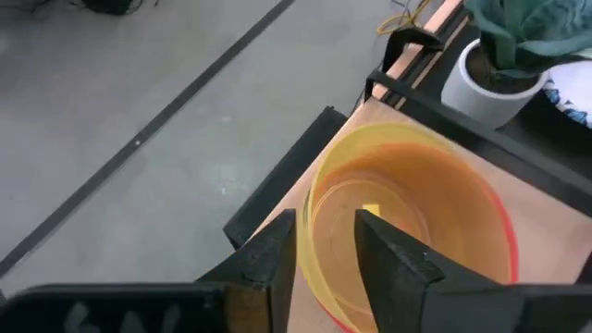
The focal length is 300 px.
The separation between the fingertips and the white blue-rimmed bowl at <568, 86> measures 449mm.
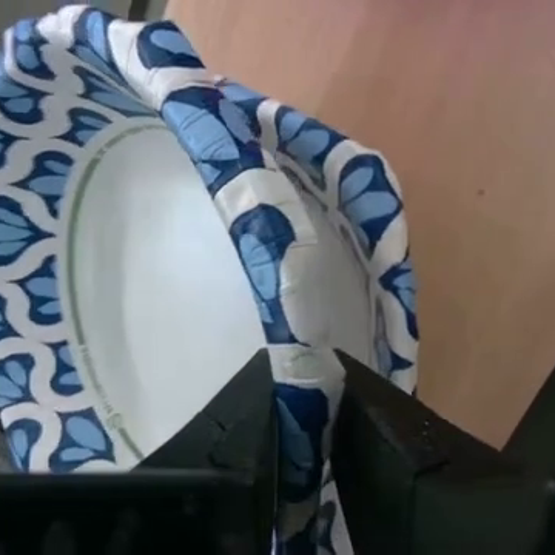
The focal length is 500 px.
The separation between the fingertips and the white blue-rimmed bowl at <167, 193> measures 88mm.
